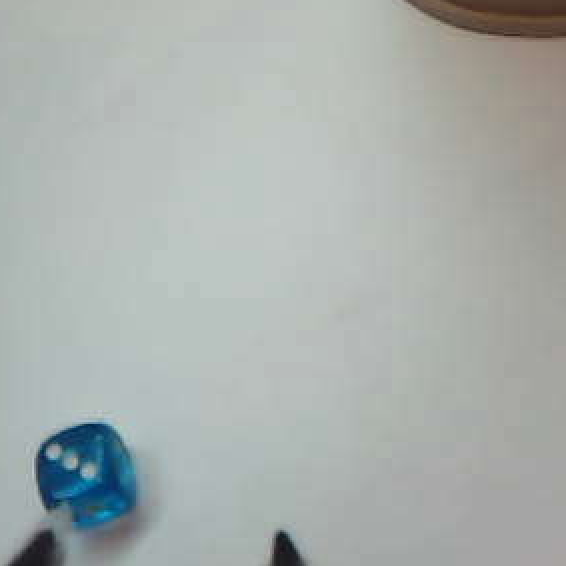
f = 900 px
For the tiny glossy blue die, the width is 1.5 cm.
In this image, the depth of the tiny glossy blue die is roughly 12.9 cm.
